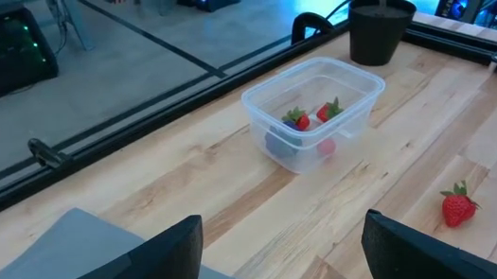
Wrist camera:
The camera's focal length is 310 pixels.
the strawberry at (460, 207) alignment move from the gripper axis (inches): right 8.6, down 3.7
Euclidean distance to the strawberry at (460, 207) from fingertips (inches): 12.4
